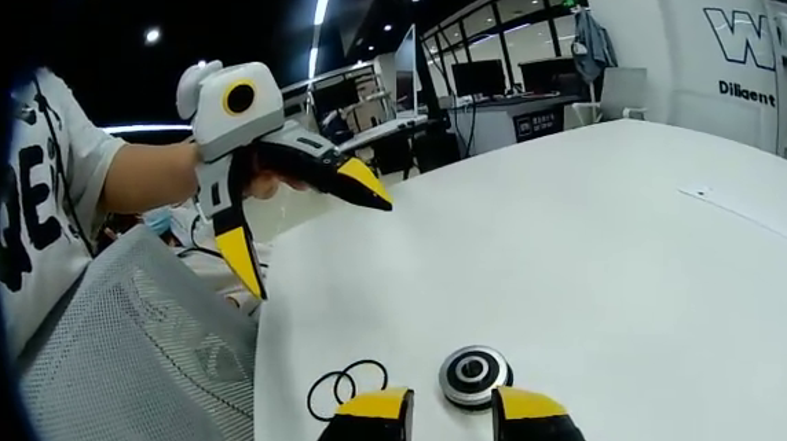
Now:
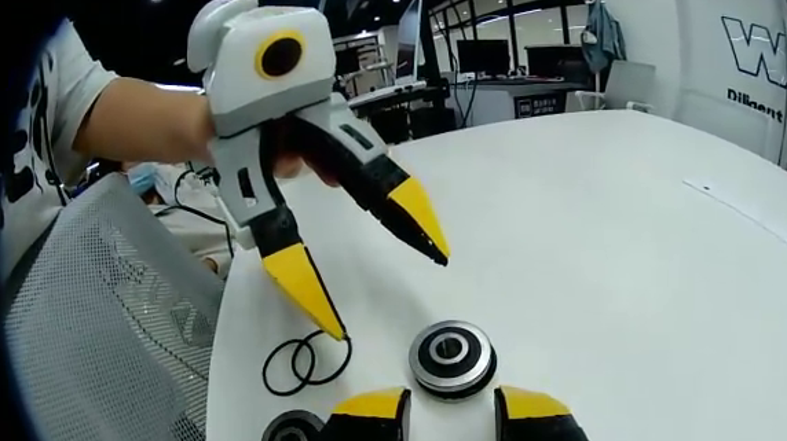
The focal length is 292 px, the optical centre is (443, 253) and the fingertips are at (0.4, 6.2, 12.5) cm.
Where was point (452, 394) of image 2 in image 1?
[476, 406]
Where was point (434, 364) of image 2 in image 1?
[460, 383]
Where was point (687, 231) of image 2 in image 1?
[682, 239]
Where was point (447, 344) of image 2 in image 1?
[471, 365]
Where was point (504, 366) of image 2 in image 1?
[517, 380]
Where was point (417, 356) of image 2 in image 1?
[446, 376]
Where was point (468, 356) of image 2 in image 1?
[488, 374]
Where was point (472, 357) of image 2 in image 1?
[492, 375]
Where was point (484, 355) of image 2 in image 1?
[502, 372]
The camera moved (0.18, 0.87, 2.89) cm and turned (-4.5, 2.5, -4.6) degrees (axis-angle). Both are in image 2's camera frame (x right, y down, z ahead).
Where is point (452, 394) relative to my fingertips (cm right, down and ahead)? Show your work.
Same point in image 1: (476, 406)
Lens distortion: too large to triangulate
Depth by eye ≈ 12.7 cm
Right of the camera ≈ 0.4 cm
Down from the camera ≈ 6.6 cm
Offset = (right, down, depth) - fingertips = (0.4, 6.6, 12.7) - (0.4, 6.2, 12.5) = (0.0, 0.4, 0.2) cm
Would closing now pinch that exact spot? yes
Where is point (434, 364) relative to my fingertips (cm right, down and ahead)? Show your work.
Same point in image 1: (460, 383)
Lens distortion: small
Corrected for the turn = (460, 383) rotated by (4.5, -2.5, 4.6) degrees = (438, 357)
Parallax in y = 357 - 364 = -7 px, too small to triangulate
Depth by eye ≈ 13.3 cm
Right of the camera ≈ -0.5 cm
Down from the camera ≈ 5.3 cm
Offset = (right, down, depth) - fingertips = (-0.5, 5.3, 13.3) - (0.4, 6.2, 12.5) = (-0.9, -0.9, 0.8) cm
Would closing now pinch that exact spot? maybe
